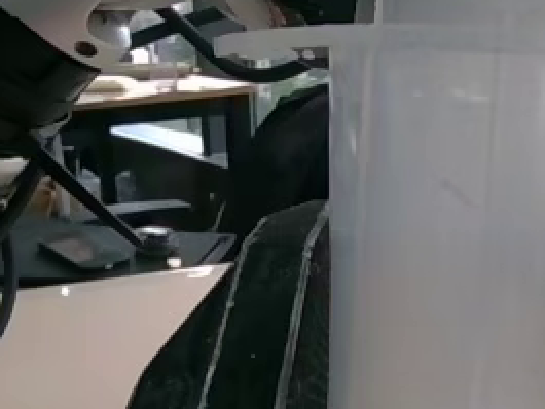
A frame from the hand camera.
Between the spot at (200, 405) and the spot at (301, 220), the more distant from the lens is the spot at (301, 220).
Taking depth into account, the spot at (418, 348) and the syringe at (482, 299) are 0.3 inches apart.
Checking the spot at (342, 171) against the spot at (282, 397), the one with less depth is the spot at (282, 397).
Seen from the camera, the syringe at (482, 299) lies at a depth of 3.2 inches.
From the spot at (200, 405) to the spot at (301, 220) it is 1.3 inches.
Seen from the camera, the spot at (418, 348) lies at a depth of 3.3 inches.
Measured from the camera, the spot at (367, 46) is 3.2 inches away.
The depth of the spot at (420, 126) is 3.1 inches.
